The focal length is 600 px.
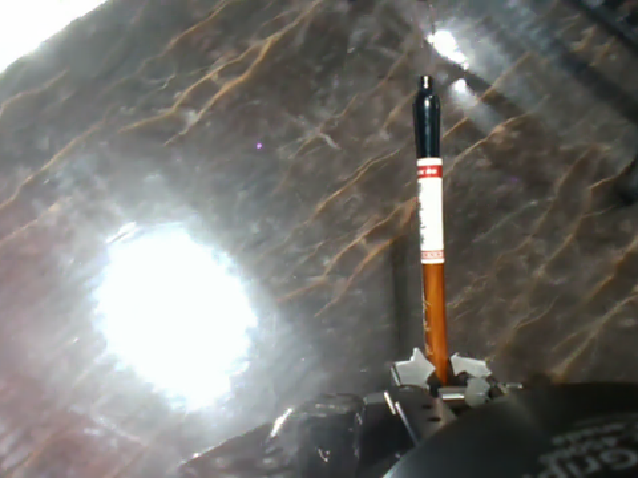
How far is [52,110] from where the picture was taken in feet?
1.270

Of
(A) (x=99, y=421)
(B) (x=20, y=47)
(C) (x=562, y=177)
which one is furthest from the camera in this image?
(C) (x=562, y=177)

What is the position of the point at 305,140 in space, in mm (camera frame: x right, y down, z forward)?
(-9, -66, 403)

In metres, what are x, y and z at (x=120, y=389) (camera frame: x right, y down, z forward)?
(-0.118, 0.090, 0.362)

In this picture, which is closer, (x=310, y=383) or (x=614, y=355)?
(x=310, y=383)

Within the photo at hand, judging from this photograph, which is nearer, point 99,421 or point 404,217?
point 99,421

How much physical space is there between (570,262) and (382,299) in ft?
0.442

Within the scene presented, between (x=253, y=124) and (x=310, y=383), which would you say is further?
(x=253, y=124)

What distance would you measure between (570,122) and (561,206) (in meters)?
0.063

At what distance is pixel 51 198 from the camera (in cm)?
37.7

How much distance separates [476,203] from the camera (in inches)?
16.09

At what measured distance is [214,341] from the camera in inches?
14.68

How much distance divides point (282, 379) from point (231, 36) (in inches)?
9.04

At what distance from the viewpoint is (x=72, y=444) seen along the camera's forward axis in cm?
35.4

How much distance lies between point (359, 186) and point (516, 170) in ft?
0.367

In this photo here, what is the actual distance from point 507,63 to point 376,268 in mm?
179

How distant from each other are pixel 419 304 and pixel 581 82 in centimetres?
20.4

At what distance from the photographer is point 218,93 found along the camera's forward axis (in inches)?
15.82

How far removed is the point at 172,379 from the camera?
36.7 centimetres

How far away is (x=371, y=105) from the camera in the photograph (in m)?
0.413

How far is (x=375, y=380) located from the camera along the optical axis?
14.94 inches

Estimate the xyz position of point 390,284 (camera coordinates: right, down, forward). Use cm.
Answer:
(4.7, 3.0, 39.2)

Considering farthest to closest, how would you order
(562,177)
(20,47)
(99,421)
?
1. (562,177)
2. (20,47)
3. (99,421)
